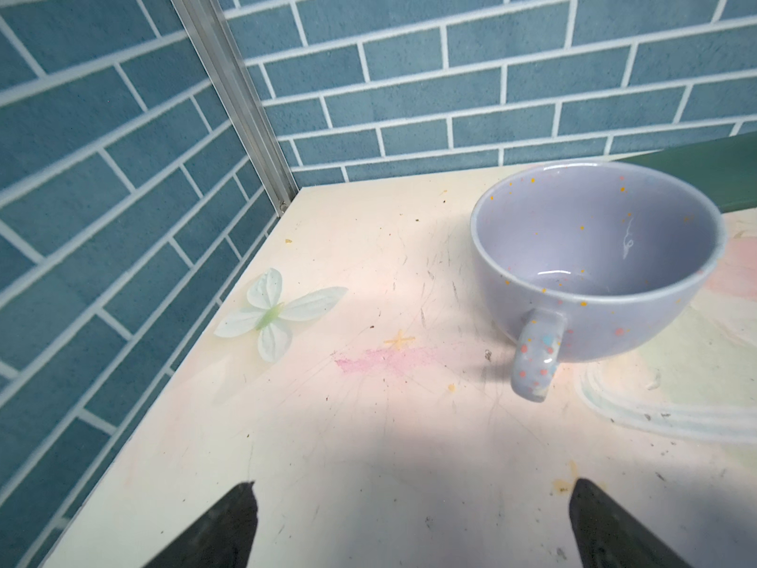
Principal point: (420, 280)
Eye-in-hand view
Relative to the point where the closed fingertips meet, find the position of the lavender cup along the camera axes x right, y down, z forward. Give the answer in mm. (130, -93, 123)
